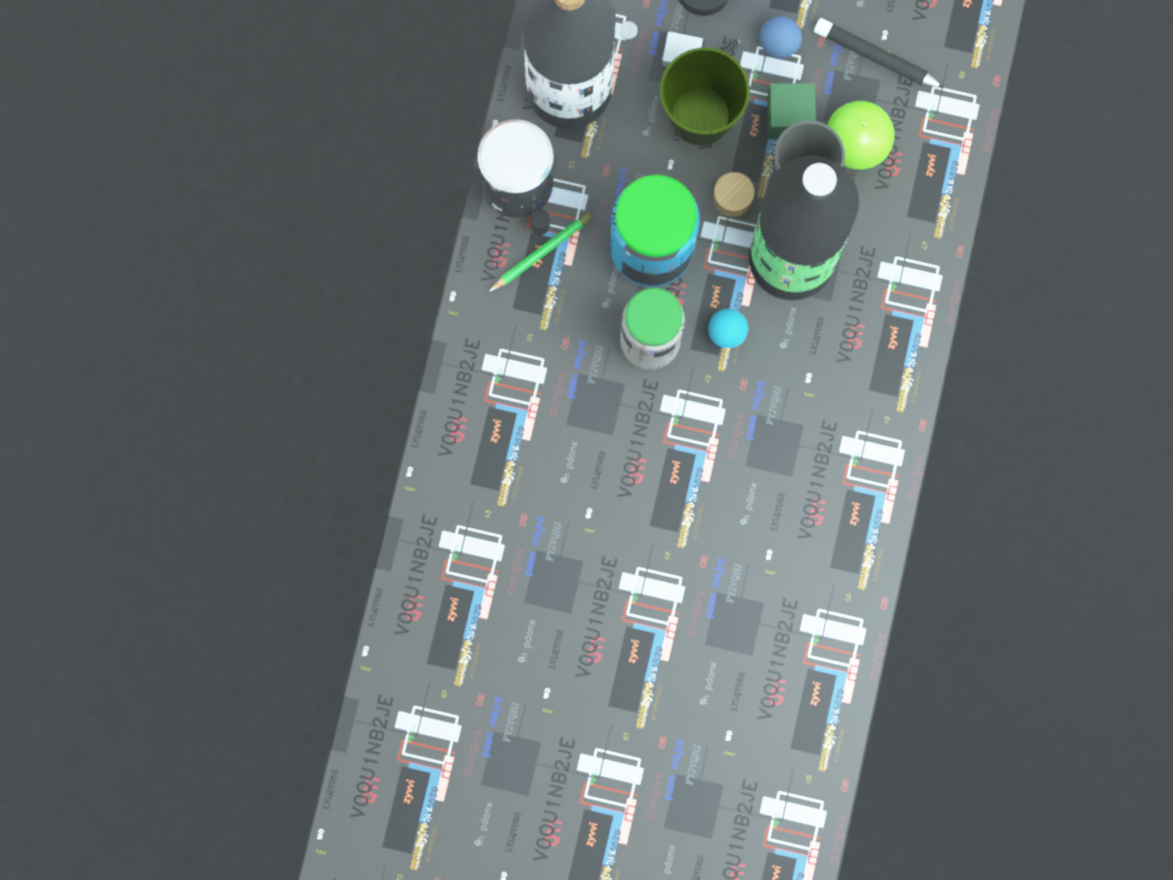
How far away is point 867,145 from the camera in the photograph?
2.785 meters

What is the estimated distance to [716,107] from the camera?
2.848m

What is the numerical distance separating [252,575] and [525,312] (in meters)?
0.948

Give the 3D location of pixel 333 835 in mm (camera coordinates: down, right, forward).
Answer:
(388, -248, 2727)

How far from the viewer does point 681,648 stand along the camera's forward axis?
2.760 m

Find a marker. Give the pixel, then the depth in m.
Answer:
[875,54], 2.847 m

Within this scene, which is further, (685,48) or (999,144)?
(999,144)

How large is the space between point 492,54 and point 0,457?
2.779 feet

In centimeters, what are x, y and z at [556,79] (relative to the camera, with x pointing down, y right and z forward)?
(-34.8, -2.9, 268.3)

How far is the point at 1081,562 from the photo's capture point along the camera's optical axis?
3.642 metres

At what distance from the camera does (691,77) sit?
9.265 ft

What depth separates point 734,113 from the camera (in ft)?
9.221

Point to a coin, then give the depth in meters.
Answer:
(628, 30), 2.863 meters

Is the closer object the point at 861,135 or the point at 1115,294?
the point at 861,135

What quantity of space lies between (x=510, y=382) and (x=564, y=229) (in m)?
0.166

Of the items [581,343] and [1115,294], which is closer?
[581,343]

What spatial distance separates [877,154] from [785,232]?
0.829 feet

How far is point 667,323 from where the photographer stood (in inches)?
105.84

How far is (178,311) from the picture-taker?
12.098ft
